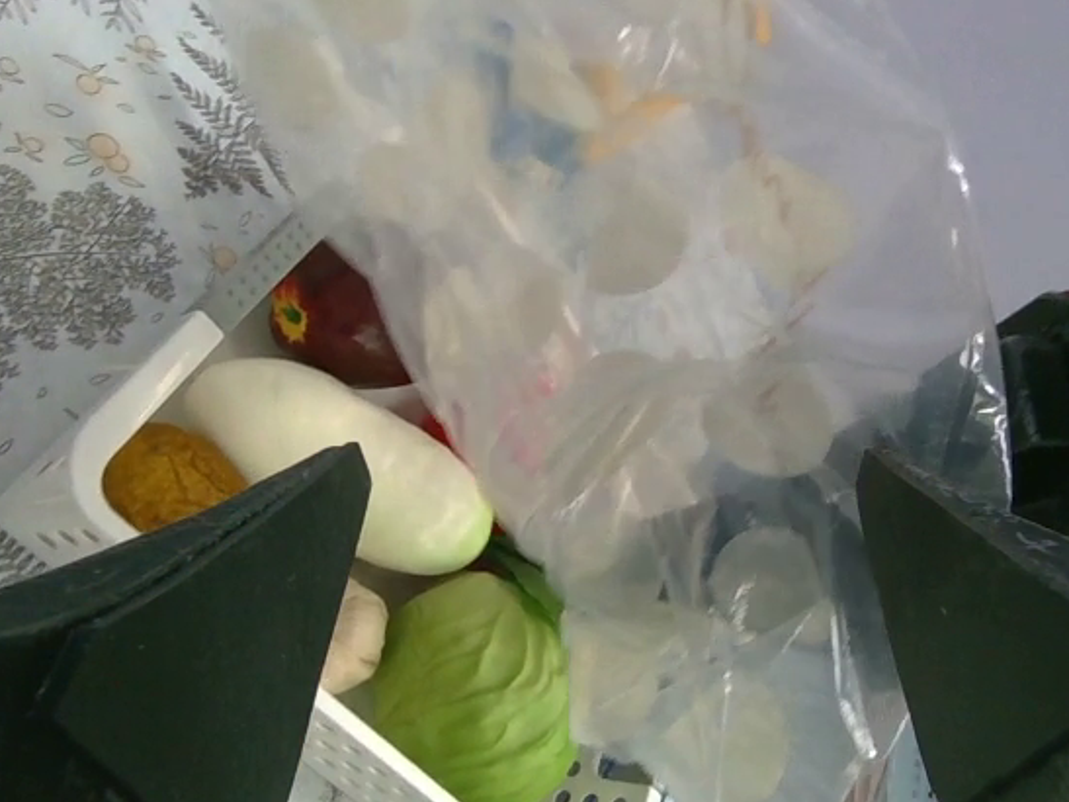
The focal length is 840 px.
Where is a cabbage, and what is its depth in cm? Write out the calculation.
Pixel: (473, 669)
Opposite edges: (393, 614), (572, 763)
Span in the image = √((572 - 393)² + (763 - 614)²) = 233 px
Physical span ≈ 9.2 cm
Depth = focal length × physical span / span in the image = 840 × 9.2 / 233 = 33.2 cm
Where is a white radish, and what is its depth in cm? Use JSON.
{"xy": [266, 405], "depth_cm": 30.1}
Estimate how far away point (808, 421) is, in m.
0.147
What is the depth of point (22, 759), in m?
0.065
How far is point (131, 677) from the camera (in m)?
0.079
